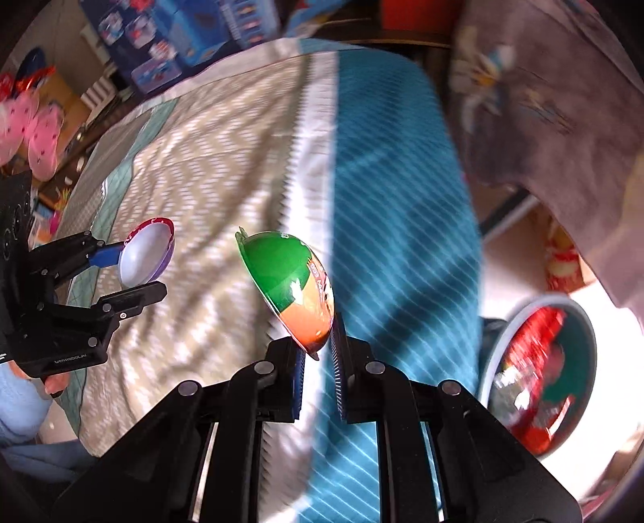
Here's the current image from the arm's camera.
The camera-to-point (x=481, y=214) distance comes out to 688 mm.
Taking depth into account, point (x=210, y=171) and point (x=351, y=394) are 291 mm apart.
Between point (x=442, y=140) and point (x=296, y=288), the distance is 273 mm.
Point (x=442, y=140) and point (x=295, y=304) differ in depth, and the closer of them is point (x=295, y=304).
